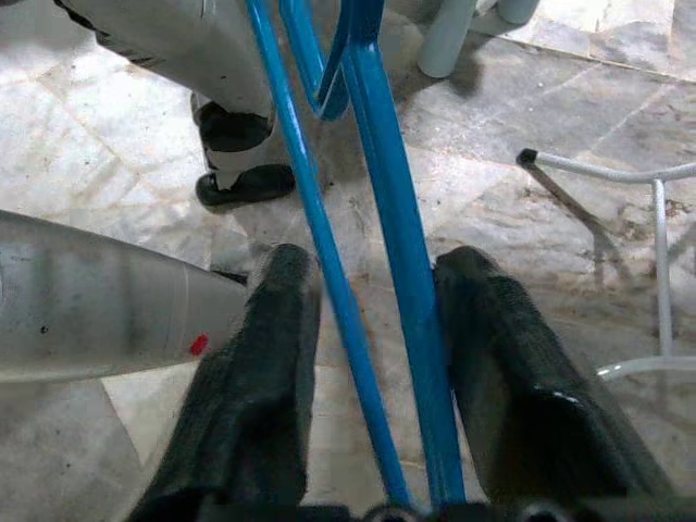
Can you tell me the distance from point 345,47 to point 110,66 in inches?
39.04

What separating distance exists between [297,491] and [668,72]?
4.073 feet

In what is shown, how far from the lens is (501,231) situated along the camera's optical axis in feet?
2.832

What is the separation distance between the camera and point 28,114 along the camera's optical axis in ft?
2.835

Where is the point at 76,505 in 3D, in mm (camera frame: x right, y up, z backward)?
(-435, -401, -710)

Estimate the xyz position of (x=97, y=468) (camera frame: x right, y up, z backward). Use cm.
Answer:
(-41.0, -34.9, -72.3)

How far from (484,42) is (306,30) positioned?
93.9 centimetres

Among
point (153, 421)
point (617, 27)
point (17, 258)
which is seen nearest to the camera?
point (17, 258)

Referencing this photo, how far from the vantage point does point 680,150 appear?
93.8 cm

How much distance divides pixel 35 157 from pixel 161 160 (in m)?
0.239

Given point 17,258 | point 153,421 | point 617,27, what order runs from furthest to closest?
point 617,27, point 153,421, point 17,258

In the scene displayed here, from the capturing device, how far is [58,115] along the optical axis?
865 mm

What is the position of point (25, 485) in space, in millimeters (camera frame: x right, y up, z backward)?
(-517, -369, -712)

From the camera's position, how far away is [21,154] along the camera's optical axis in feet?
2.769

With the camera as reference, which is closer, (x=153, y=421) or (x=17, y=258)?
(x=17, y=258)

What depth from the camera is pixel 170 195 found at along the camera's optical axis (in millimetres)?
837

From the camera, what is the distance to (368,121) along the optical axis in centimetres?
9.4

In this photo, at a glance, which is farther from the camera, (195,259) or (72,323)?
(195,259)

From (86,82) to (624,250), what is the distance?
1135 millimetres

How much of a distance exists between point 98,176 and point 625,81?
1.117m

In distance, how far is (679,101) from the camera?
0.964 m

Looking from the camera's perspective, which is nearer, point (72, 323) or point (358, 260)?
point (72, 323)

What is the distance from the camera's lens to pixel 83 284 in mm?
224
